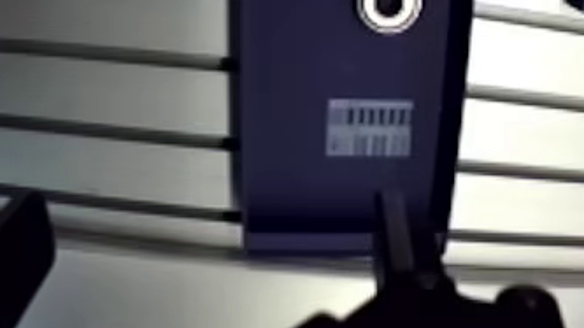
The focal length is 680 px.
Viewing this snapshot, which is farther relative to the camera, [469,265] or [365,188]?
[469,265]

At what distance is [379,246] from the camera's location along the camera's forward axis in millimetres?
146

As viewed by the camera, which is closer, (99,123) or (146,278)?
(99,123)

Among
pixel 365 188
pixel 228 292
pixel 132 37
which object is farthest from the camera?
pixel 228 292

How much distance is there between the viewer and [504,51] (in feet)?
1.274

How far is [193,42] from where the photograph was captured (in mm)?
386

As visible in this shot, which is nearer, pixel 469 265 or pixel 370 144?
pixel 370 144

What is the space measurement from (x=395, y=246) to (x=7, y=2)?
0.326 m

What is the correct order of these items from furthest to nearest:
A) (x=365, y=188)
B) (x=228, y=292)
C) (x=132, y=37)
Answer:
(x=228, y=292) → (x=365, y=188) → (x=132, y=37)

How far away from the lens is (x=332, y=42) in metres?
0.379

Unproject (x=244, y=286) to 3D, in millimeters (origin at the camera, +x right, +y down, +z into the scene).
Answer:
(-32, 82, 446)

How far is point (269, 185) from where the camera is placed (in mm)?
415

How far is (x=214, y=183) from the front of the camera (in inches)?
16.65

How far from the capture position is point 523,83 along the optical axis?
1.299ft

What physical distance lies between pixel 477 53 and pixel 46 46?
0.263 meters

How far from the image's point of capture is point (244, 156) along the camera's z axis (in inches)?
15.19

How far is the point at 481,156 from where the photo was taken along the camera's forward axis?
416 mm

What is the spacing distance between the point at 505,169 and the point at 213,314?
221mm

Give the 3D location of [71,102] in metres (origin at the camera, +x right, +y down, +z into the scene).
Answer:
(-0.137, -0.037, 0.400)

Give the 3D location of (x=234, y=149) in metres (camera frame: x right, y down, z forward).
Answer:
(-0.036, -0.009, 0.415)

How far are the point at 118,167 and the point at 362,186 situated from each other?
0.154 meters

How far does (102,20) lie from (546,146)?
0.288 metres

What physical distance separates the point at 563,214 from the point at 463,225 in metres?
0.072
